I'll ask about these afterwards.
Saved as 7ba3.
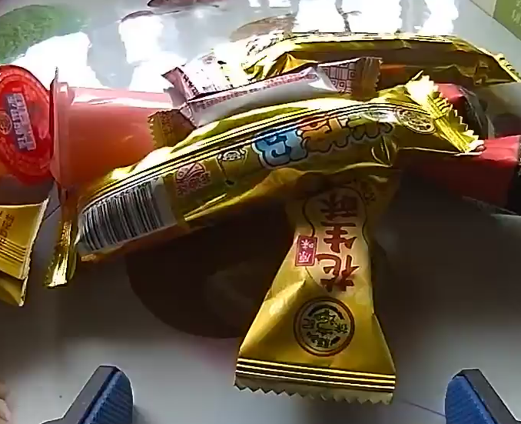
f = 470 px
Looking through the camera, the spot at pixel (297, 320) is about 113 mm away.
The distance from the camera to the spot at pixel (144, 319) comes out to 132 mm.
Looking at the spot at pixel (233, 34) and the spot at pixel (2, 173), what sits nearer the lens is the spot at pixel (2, 173).
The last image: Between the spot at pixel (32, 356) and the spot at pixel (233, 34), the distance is 182 mm.
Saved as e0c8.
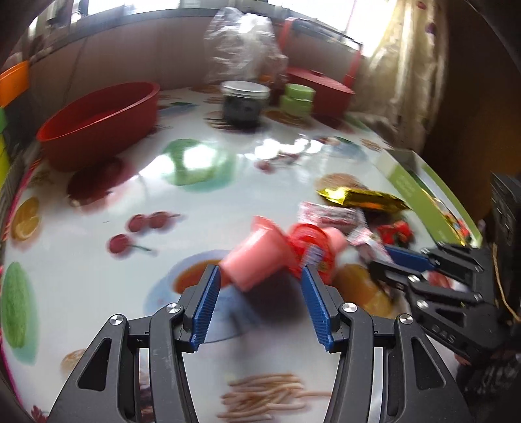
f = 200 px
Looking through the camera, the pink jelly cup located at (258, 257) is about 115 mm away.
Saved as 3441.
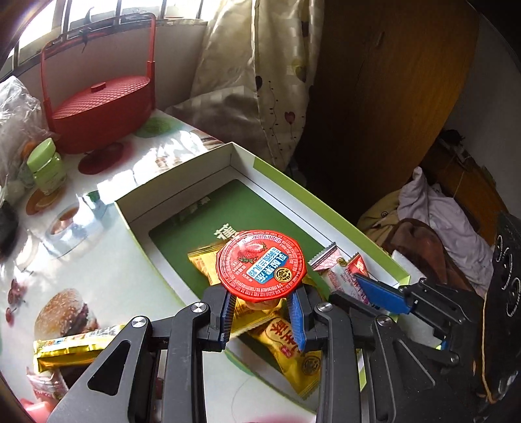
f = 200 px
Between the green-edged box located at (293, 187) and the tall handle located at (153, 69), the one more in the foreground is the green-edged box.
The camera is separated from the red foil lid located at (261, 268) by 98 mm.
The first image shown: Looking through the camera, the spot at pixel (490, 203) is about 139 mm away.
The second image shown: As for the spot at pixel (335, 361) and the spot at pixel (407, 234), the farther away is the spot at pixel (407, 234).
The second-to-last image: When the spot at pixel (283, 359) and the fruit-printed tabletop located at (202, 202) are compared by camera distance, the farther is the fruit-printed tabletop located at (202, 202).
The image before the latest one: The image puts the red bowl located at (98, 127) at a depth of 154 mm.
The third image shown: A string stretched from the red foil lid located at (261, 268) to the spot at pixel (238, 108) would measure 513 mm.
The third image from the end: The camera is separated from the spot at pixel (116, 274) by 142 mm.
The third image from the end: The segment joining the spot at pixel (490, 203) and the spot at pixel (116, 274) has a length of 121 mm.
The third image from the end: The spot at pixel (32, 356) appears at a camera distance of 124 mm.
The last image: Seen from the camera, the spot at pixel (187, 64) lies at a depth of 455 mm.
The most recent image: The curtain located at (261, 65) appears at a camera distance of 421 mm.
